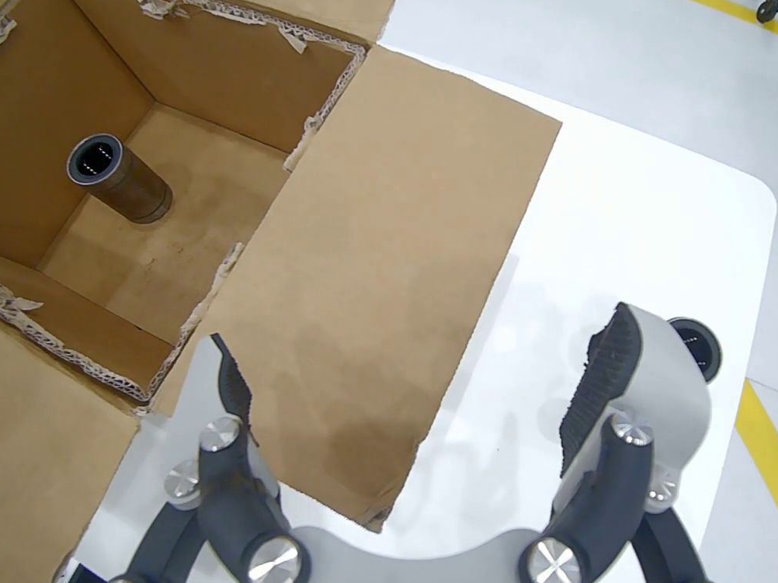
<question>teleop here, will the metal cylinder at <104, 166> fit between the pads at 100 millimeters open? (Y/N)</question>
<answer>Y</answer>
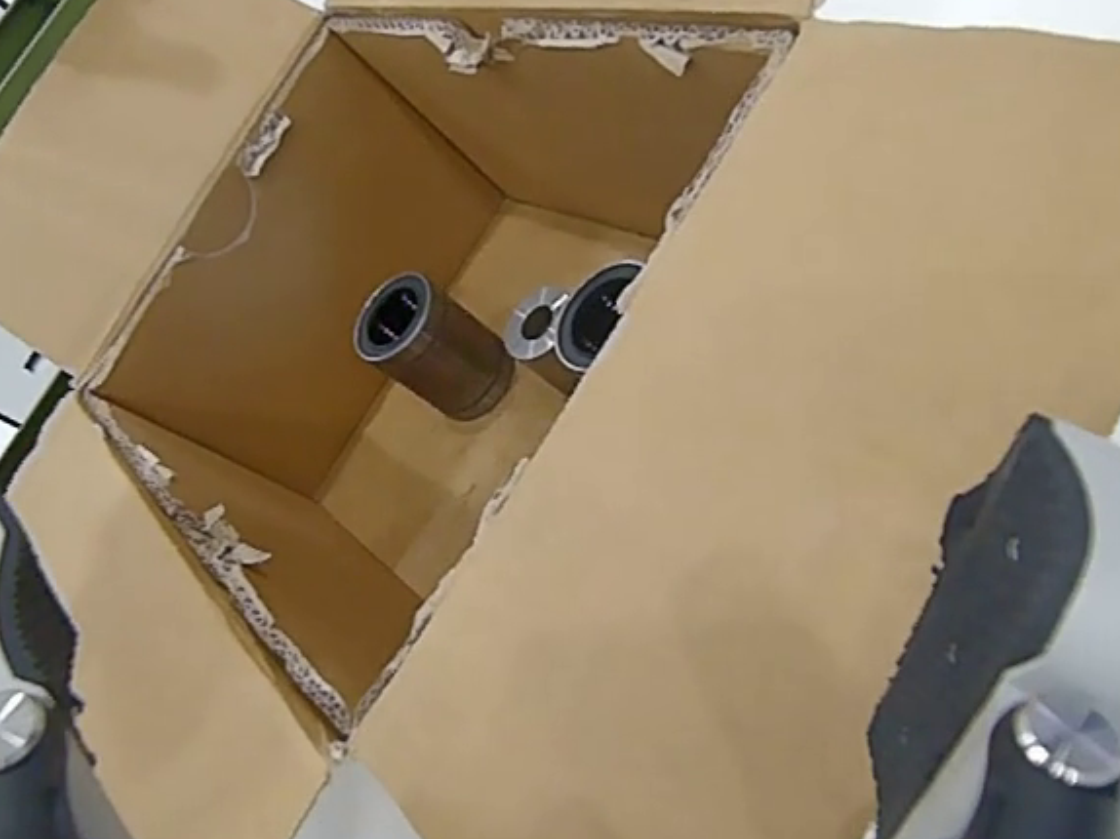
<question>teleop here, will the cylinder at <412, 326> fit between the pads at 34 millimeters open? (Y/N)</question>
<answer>N</answer>
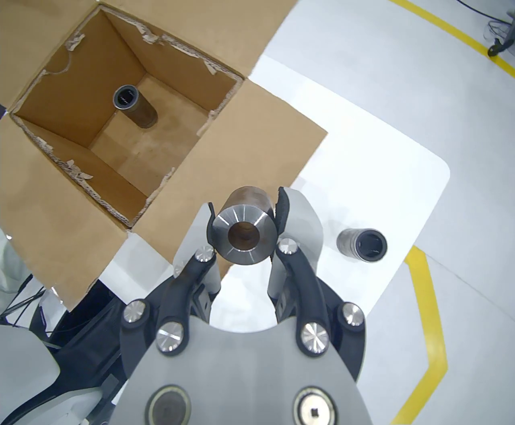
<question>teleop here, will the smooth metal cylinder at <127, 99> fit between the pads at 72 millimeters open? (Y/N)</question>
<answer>Y</answer>
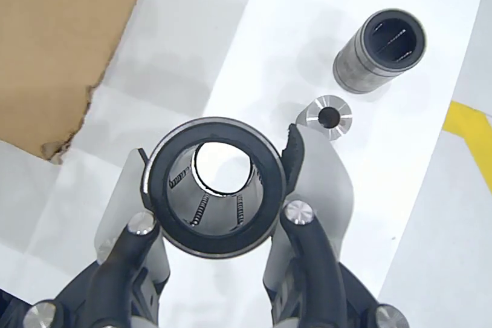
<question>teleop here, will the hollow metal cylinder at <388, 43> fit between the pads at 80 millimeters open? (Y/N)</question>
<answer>Y</answer>
